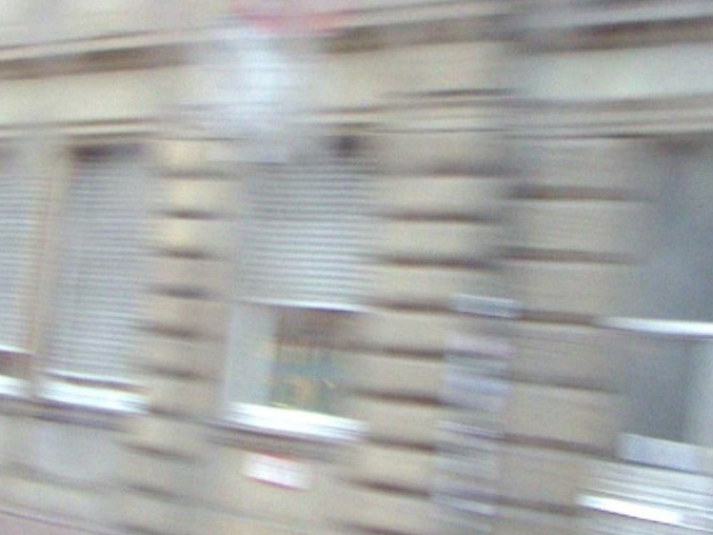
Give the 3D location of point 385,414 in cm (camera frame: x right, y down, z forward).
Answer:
(18, 90, 665)

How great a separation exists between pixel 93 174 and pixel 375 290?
2.91m

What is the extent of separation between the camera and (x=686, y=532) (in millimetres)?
6029

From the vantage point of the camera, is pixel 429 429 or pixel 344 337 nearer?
pixel 429 429

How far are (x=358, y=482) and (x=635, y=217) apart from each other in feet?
7.53

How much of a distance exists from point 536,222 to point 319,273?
1640 millimetres

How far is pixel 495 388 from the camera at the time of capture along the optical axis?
6.40m

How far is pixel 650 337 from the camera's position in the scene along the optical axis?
20.7 ft

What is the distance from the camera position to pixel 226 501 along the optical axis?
721cm

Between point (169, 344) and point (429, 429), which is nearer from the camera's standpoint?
point (429, 429)

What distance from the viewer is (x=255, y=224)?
24.9 ft

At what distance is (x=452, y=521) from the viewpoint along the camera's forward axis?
6.35m

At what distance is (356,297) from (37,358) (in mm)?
2795

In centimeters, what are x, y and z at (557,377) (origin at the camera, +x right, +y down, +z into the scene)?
(118, 64, 630)

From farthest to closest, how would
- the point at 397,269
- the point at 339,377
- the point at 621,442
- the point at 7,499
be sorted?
the point at 7,499, the point at 339,377, the point at 397,269, the point at 621,442

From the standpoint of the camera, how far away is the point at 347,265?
7.33m

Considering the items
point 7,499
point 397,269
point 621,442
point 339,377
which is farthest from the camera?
point 7,499

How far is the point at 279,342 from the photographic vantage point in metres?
7.47

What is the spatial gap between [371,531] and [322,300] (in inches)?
63.5

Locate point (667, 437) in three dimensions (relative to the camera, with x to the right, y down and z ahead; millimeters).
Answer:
(1788, 959, 6184)

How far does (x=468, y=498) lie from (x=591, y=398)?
0.91 metres

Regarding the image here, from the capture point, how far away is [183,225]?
24.9ft

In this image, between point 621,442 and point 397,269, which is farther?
point 397,269
